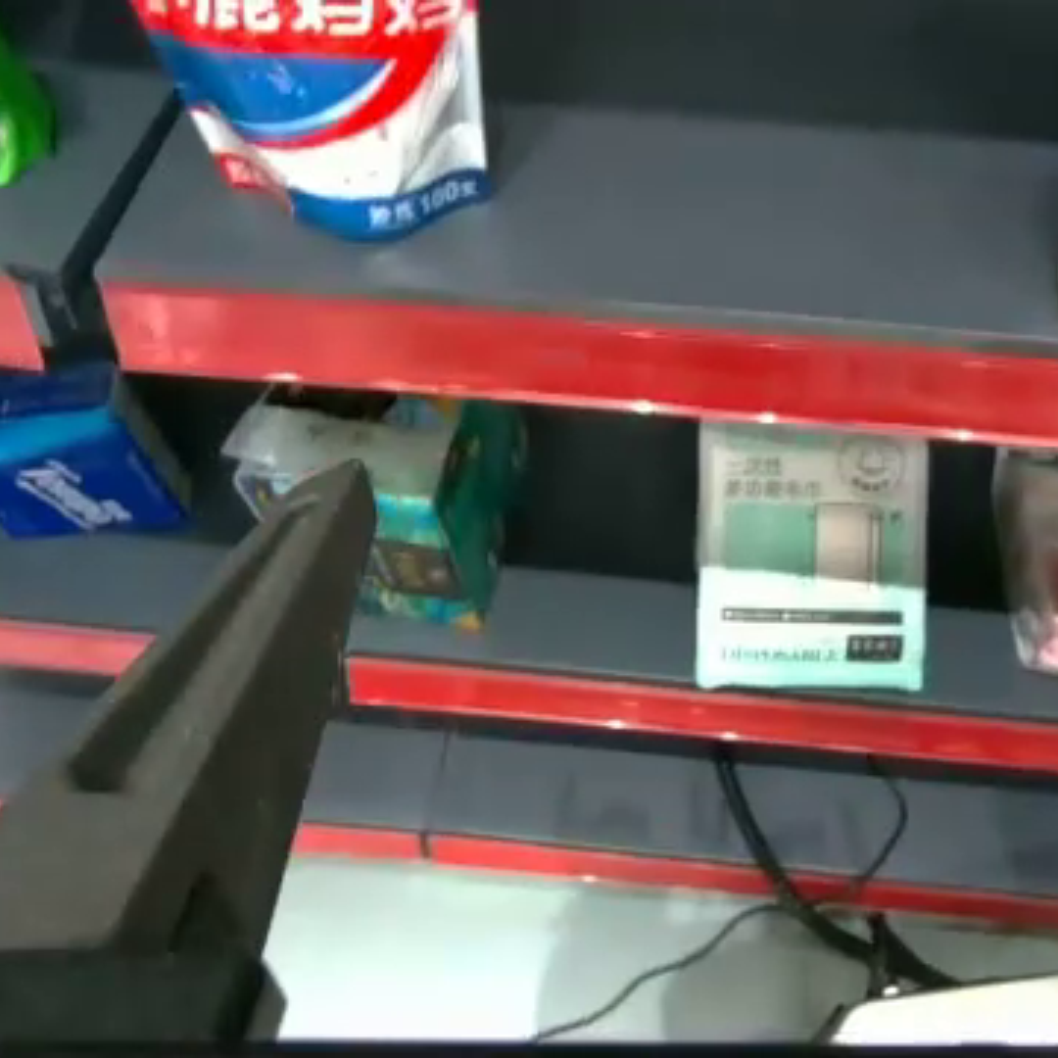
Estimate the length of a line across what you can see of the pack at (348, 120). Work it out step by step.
True size ≈ 13.1 cm
Opposite edges: (192, 120), (480, 120)
Size in the image = 480 − 192 = 288 px
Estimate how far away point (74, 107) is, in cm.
47.6
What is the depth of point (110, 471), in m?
0.753
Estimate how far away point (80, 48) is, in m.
0.493
